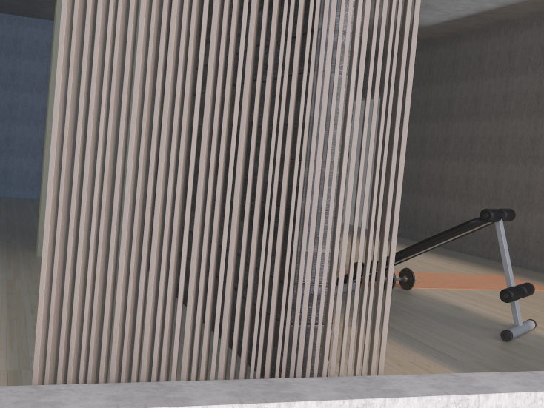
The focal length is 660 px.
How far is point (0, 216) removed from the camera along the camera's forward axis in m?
7.38

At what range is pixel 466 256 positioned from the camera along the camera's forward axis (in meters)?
7.91

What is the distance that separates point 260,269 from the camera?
198cm

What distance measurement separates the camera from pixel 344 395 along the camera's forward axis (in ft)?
6.33

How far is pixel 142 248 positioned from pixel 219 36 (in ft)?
2.15

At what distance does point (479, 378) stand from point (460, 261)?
17.4 ft

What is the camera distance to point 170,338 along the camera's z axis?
1924 mm

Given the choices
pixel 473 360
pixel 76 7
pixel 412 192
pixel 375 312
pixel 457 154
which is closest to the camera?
pixel 76 7

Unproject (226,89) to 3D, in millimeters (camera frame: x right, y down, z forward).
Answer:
(-132, -333, 1892)

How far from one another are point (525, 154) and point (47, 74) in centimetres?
689

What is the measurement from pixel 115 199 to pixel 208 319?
1.48ft

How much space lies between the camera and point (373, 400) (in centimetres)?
193

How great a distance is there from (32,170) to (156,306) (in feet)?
28.7

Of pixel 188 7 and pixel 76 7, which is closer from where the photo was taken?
pixel 76 7

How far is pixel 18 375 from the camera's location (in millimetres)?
2511

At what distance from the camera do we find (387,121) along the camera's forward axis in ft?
6.91

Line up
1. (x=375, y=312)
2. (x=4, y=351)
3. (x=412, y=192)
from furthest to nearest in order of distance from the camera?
1. (x=412, y=192)
2. (x=4, y=351)
3. (x=375, y=312)

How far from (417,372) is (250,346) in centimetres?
81

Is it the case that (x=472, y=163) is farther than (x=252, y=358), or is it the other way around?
(x=472, y=163)

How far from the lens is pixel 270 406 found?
1810 millimetres

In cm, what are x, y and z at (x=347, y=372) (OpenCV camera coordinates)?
(24, 54, 214)

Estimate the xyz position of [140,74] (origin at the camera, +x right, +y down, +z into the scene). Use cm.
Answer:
(-36, -36, 179)
